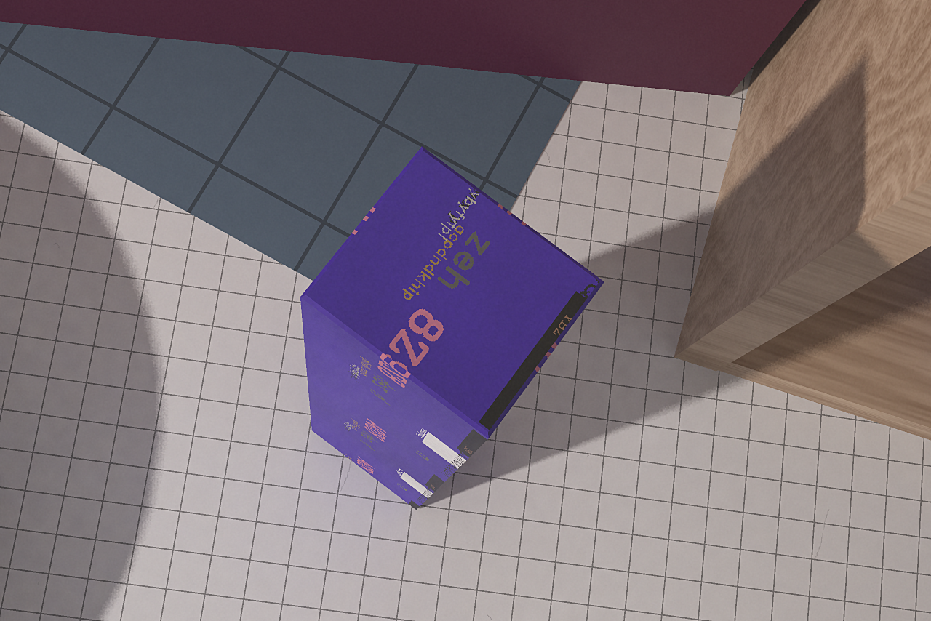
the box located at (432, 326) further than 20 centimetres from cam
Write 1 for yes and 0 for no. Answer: 1
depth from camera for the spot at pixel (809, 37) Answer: Depth: 40 centimetres.
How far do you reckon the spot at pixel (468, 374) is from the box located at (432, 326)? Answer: It's about 1 centimetre.
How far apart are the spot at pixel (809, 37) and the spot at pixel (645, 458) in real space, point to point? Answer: Close to 15 centimetres.
